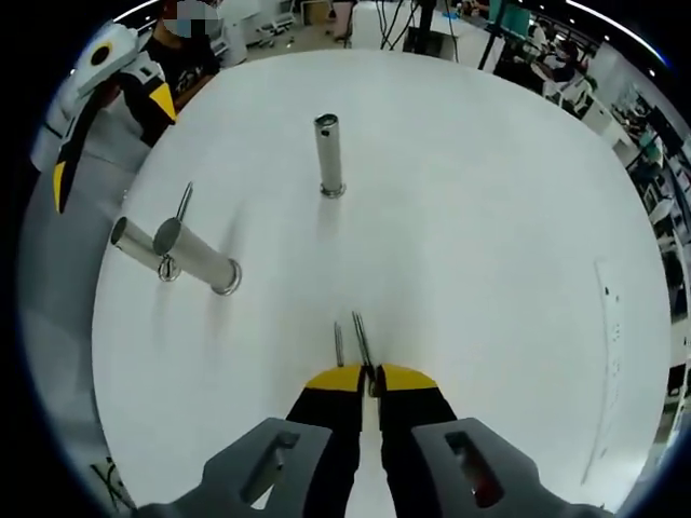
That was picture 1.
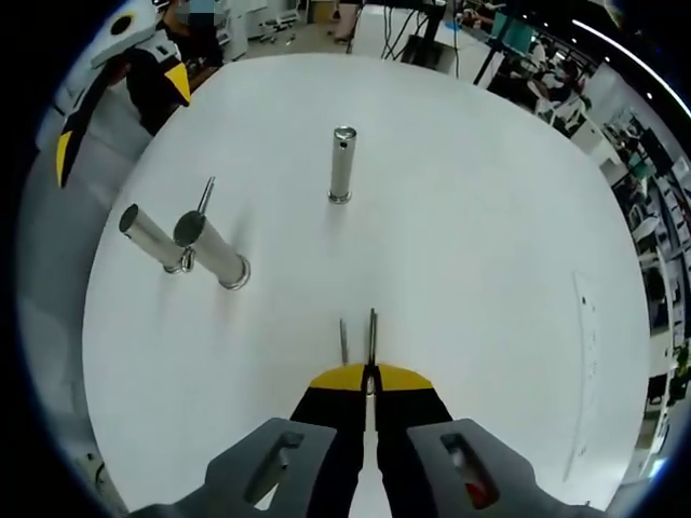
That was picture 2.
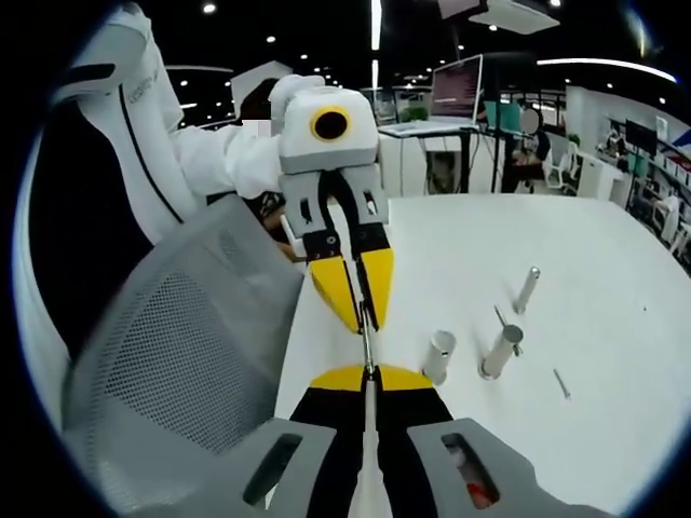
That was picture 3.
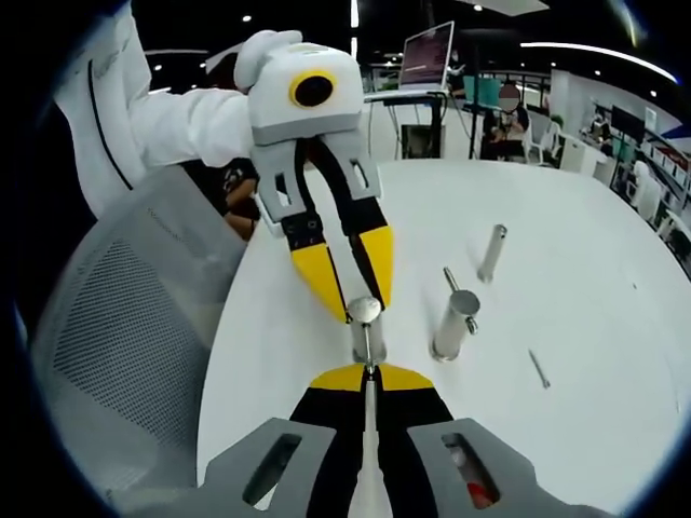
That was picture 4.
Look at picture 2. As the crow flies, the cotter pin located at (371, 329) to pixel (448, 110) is 13 inches.
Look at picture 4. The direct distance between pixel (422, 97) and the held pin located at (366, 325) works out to 25 inches.
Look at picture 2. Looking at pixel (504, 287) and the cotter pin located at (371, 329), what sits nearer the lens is the cotter pin located at (371, 329).
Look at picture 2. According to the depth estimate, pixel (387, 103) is 10 inches from the camera.
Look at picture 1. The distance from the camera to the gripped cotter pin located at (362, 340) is 5 inches.
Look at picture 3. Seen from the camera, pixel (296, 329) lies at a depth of 10 inches.
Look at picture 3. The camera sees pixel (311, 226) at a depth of 6 inches.
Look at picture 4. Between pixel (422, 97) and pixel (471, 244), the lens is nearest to pixel (471, 244).
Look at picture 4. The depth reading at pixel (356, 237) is 5 inches.
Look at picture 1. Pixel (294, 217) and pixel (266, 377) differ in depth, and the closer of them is pixel (266, 377).
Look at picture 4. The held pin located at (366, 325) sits 5 inches from the camera.
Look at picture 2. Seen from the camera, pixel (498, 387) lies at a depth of 5 inches.
